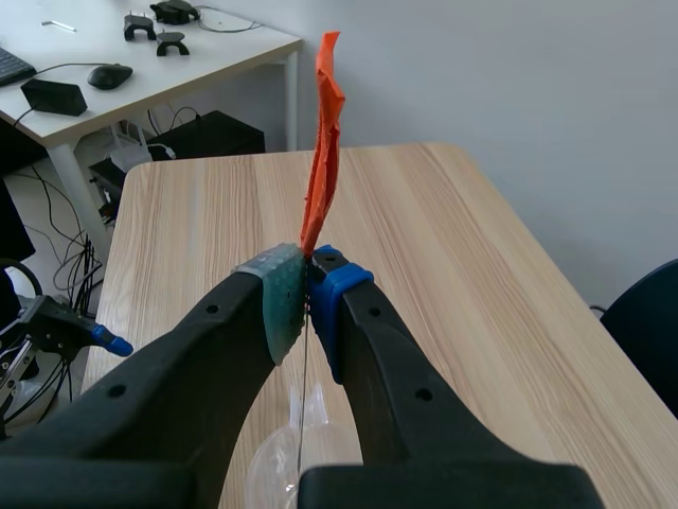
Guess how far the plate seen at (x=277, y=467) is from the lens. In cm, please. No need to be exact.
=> 31 cm
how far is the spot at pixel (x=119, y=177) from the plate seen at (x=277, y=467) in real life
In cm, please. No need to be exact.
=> 94 cm
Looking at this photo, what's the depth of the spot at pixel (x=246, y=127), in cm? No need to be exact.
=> 123 cm
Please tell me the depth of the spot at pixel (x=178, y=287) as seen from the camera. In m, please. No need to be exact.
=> 0.52 m
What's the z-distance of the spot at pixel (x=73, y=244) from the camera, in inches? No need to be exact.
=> 57 in
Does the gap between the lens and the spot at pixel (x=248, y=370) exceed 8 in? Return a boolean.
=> false
